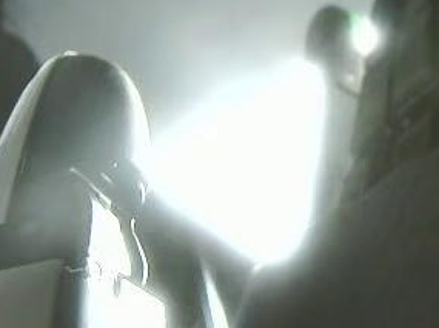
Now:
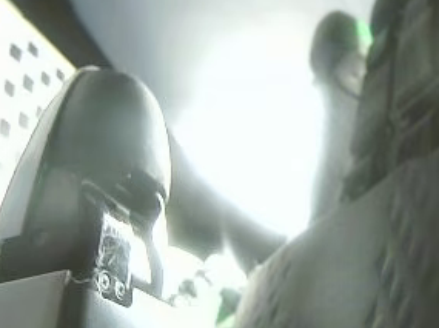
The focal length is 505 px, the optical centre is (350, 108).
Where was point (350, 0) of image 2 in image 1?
[277, 18]
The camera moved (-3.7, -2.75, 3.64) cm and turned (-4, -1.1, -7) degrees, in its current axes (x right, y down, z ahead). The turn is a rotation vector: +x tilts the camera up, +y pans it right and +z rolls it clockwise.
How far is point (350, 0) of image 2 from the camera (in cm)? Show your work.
Same point in image 1: (277, 18)
Lens distortion: small
Without the rotation = (277, 18) rotated by (4, 1.1, 7) degrees = (300, -26)
Parallax in x = 300 - 350 = -50 px
Pixels from centre = 300 - 350 = -50 px
Depth = (focal length * move right - pixels from centre * move ahead) / parallax = (505 * (-3.7) - (-50) * 3.64) / (-50) = (-1868.5 - (-182)) / (-50) = -1686.5 / (-50) = 33.7 cm
